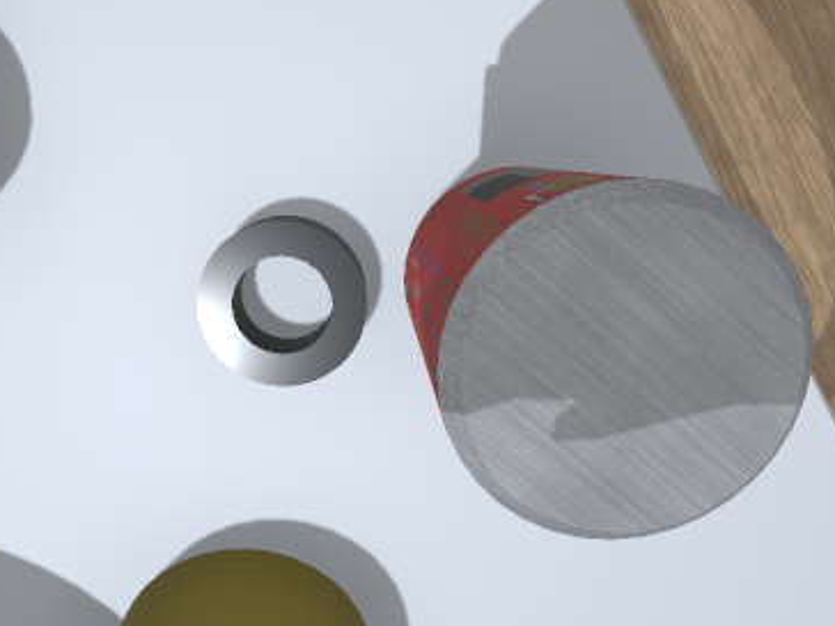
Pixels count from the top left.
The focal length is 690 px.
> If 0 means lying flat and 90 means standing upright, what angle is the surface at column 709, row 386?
0 degrees
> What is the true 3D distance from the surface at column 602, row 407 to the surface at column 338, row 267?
4.2 inches
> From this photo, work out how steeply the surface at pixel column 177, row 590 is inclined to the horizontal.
90 degrees
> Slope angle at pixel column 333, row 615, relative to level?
90 degrees
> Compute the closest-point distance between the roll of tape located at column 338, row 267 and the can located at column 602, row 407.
0.5 inches
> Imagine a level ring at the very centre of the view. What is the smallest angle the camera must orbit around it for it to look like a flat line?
76 degrees
